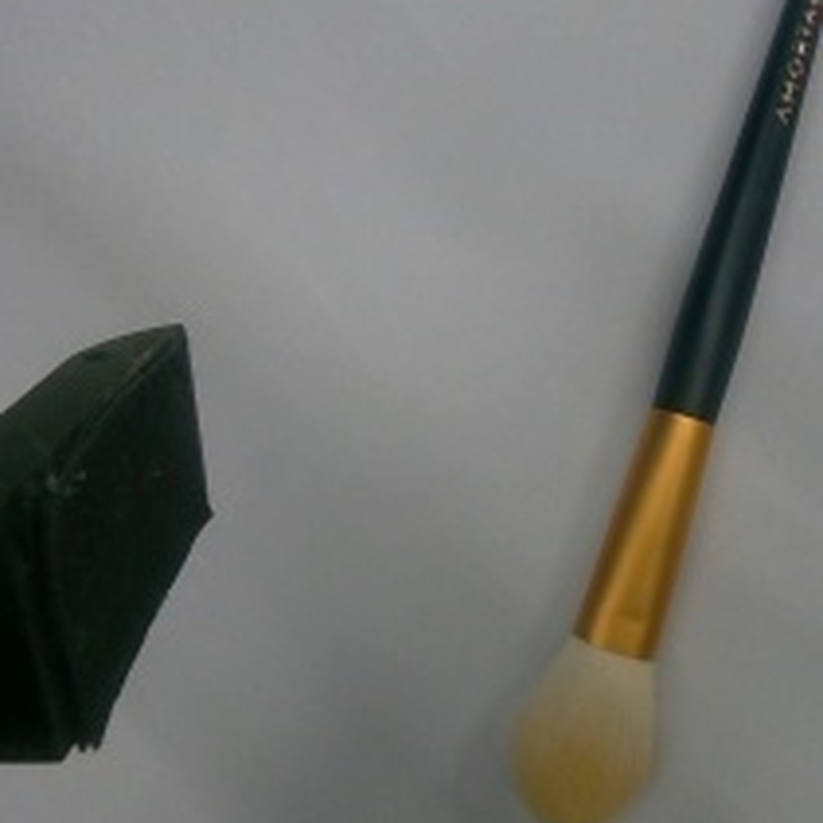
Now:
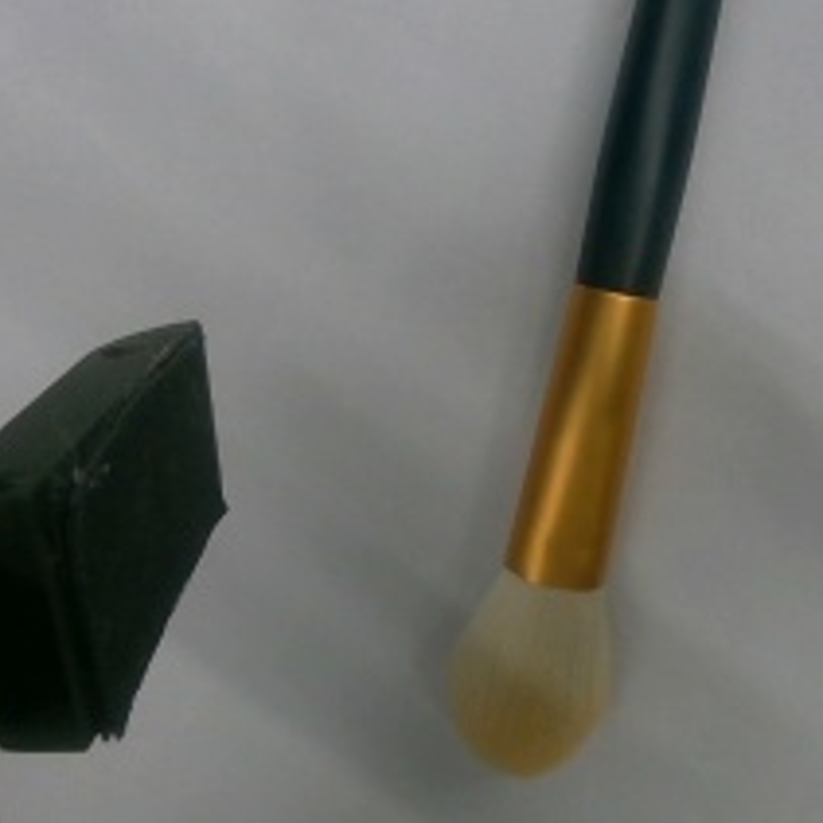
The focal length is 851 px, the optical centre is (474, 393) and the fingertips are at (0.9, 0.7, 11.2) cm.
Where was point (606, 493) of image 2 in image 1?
[665, 575]
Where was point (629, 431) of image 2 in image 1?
[688, 527]
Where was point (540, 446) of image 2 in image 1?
[612, 535]
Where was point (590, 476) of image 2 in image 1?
[652, 560]
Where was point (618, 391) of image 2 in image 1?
[683, 494]
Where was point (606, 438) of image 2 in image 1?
[669, 530]
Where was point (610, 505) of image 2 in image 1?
[667, 587]
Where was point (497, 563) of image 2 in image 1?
[565, 633]
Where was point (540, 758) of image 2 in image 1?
[589, 813]
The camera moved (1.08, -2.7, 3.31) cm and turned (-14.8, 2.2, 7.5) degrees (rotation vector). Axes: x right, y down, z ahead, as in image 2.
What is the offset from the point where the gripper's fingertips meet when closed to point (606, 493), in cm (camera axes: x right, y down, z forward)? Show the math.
Match in image 1: (665, 575)
Lens distortion: small
Corrected for the turn = (665, 575) rotated by (14.8, -2.2, -7.5) degrees = (635, 329)
Disparity in y = 329 - 493 = -164 px
Pixels from centre = 329 - 393 = -64 px
Depth = (focal length * move down - pixels from centre * move ahead) / disparity = (851 * (-2.7) - (-64) * 3.31) / (-164) = (-2297.7 - (-211.84)) / (-164) = -2085.86 / (-164) = 12.7 cm
Right of the camera = (x - centre x) * depth / focal length = (606 - 474) * 12.7 / 851 = 2.0 cm
Down from the camera = (y - centre y) * depth / focal length = (493 - 393) * 12.7 / 851 = 1.5 cm
Offset = (right, down, depth) - fingertips = (2.0, 1.5, 12.7) - (0.9, 0.7, 11.2) = (1.1, 0.8, 1.5) cm
Would closing now pinch that exact spot? maybe
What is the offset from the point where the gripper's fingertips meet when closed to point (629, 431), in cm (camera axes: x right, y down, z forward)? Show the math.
Match in image 1: (688, 527)
Lens distortion: small
Corrected for the turn = (688, 527) rotated by (14.8, -2.2, -7.5) degrees = (654, 280)
Disparity in y = 280 - 431 = -151 px
Pixels from centre = 280 - 393 = -113 px
Depth = (focal length * move down - pixels from centre * move ahead) / disparity = (851 * (-2.7) - (-113) * 3.31) / (-151) = (-2297.7 - (-374.03)) / (-151) = -1923.67 / (-151) = 12.7 cm
Right of the camera = (x - centre x) * depth / focal length = (629 - 474) * 12.7 / 851 = 2.3 cm
Down from the camera = (y - centre y) * depth / focal length = (431 - 393) * 12.7 / 851 = 0.6 cm
Offset = (right, down, depth) - fingertips = (2.3, 0.6, 12.7) - (0.9, 0.7, 11.2) = (1.4, -0.1, 1.5) cm
Would closing now pinch that exact spot? no
